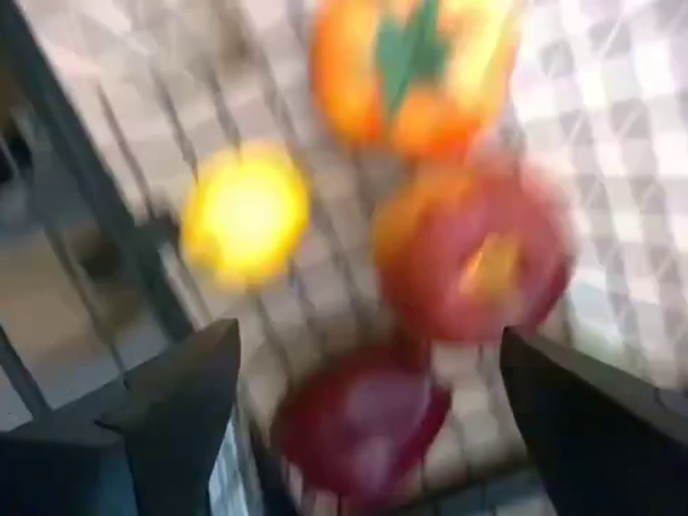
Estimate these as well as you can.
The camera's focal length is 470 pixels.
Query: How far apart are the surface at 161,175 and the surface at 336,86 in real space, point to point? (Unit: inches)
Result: Around 4.5 inches.
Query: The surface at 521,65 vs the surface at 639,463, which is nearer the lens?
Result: The surface at 639,463.
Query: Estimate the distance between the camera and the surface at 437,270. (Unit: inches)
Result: Around 6.2 inches.
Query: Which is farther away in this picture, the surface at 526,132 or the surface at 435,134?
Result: The surface at 526,132.
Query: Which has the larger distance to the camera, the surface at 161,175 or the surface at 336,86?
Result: The surface at 161,175.
